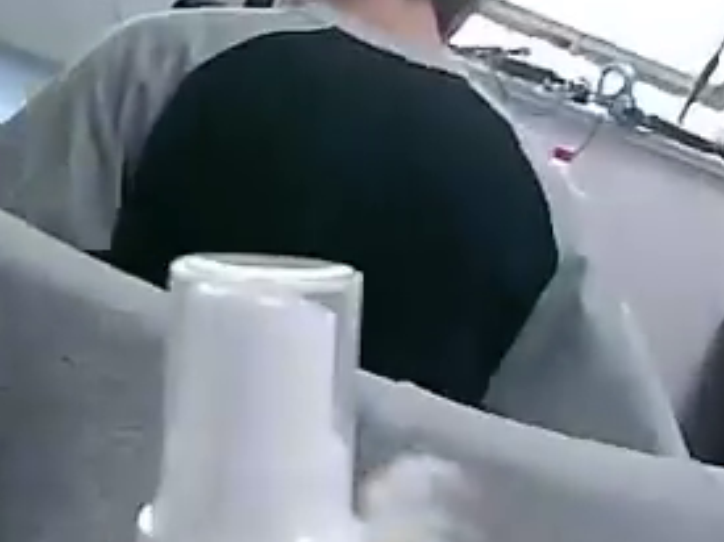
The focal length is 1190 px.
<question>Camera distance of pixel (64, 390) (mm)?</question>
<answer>490 mm</answer>
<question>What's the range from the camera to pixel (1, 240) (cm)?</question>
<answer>48.8 cm</answer>
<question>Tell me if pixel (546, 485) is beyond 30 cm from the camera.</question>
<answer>yes</answer>
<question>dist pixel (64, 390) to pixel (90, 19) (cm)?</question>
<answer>161.6 cm</answer>
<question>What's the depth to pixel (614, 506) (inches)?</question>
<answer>20.7 in</answer>
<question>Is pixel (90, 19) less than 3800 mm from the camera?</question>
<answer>yes</answer>
